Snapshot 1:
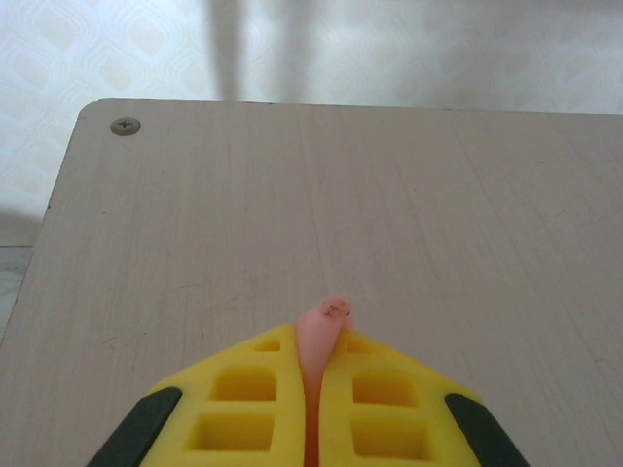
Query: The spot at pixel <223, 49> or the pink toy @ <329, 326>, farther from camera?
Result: spot at pixel <223, 49>
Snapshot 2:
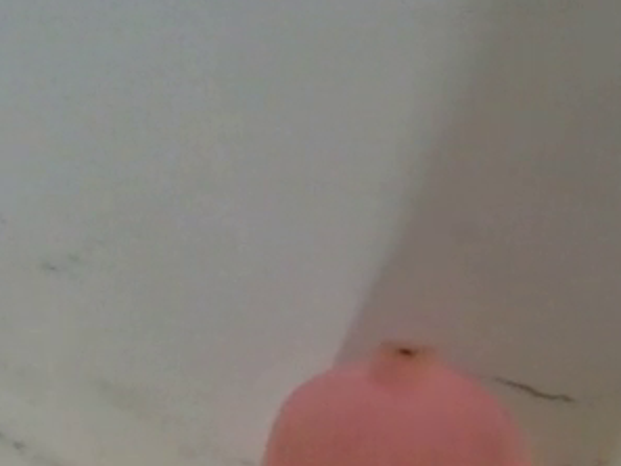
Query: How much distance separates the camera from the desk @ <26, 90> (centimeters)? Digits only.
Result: 11
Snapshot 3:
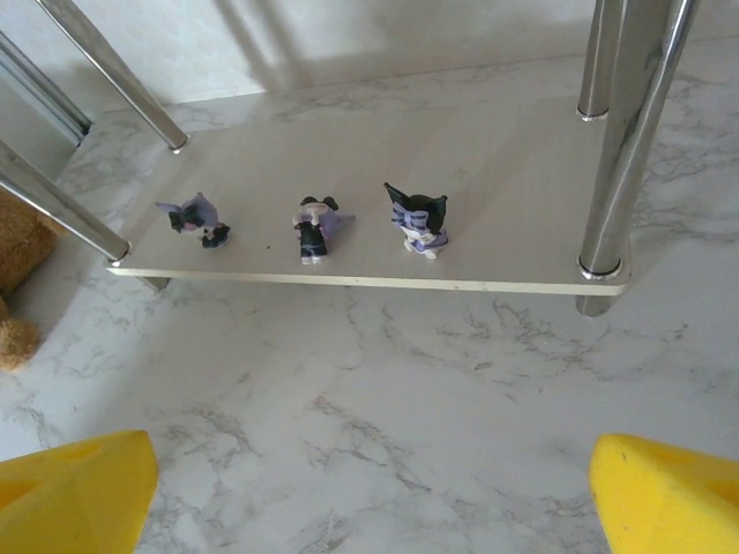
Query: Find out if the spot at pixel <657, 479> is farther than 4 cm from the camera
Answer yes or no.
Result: Yes.
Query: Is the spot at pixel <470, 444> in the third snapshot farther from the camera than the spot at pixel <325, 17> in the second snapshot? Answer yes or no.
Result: Yes.
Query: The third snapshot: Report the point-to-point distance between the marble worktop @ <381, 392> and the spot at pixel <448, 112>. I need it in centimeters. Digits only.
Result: 28
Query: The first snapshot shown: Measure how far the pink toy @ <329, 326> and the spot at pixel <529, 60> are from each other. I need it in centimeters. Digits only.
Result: 37
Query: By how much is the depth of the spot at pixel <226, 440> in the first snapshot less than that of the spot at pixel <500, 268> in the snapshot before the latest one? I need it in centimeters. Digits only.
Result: 4
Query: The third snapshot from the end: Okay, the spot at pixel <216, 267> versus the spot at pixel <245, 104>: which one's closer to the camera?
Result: spot at pixel <216, 267>
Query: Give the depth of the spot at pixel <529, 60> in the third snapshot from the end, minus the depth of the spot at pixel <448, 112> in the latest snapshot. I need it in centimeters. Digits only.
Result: -10
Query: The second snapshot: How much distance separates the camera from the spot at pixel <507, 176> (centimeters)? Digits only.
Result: 10
